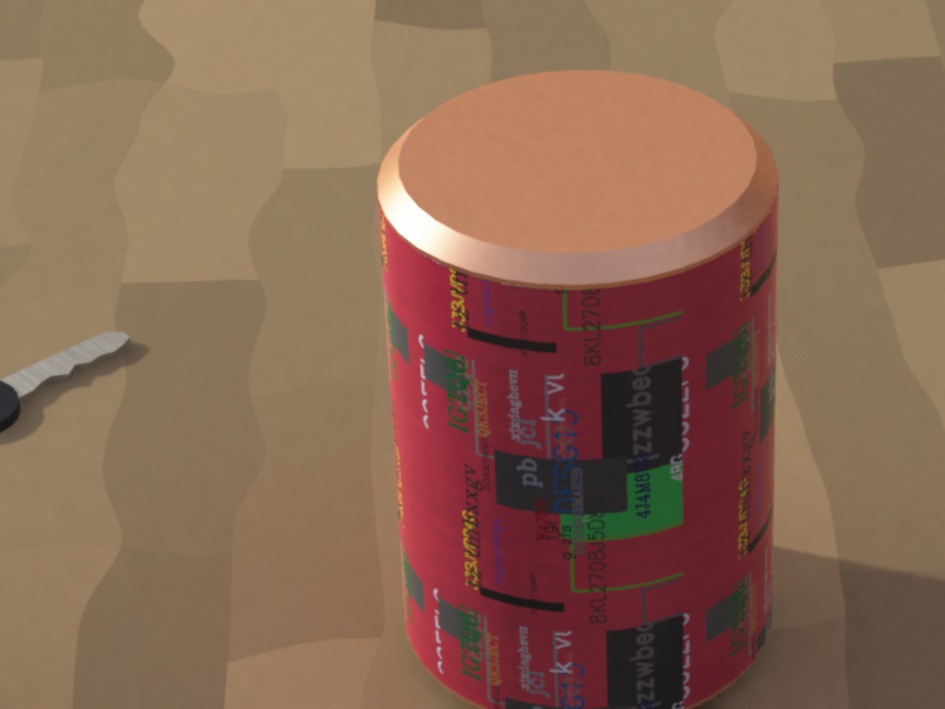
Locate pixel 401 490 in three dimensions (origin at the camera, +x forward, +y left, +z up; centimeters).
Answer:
(63.1, 1.4, -2.6)

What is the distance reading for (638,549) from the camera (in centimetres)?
60.8

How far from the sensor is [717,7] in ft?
2.886

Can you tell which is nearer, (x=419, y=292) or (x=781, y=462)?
(x=419, y=292)

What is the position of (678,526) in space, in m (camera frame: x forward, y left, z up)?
(0.608, -0.038, -0.032)

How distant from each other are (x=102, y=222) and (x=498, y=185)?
0.745ft

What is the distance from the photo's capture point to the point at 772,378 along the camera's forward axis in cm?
61.8

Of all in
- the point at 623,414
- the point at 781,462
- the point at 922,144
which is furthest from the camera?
the point at 922,144

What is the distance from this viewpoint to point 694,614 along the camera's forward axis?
24.48 inches

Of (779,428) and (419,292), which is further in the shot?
(779,428)

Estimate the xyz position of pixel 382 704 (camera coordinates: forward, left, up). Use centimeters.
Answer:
(64.5, 1.8, -6.9)

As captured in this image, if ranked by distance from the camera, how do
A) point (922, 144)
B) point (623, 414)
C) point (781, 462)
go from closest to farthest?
point (623, 414), point (781, 462), point (922, 144)

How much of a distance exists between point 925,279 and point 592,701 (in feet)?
0.597

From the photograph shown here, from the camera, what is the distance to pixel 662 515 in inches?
23.82

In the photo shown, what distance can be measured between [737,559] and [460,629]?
0.180 feet

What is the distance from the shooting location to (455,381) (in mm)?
595

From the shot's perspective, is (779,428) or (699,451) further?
(779,428)

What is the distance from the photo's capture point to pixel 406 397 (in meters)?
0.612

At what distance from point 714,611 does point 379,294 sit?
17.1 cm

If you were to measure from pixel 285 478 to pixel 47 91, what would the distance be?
18.9 centimetres

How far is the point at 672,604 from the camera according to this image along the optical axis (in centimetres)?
61.8

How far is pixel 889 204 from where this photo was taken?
0.793 meters

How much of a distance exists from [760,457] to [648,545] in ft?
0.098
